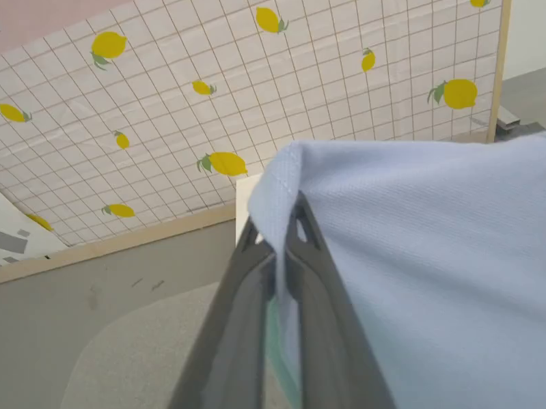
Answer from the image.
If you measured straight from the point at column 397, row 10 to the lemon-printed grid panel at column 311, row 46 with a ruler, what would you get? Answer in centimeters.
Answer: about 18.3 centimeters
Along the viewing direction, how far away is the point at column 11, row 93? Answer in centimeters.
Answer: about 68.0 centimeters
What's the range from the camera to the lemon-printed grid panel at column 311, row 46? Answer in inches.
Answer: about 26.7 inches
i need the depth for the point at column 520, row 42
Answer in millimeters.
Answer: about 901 millimeters
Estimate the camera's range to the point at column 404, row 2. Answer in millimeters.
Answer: about 632 millimeters
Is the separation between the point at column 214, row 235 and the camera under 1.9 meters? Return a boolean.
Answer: true
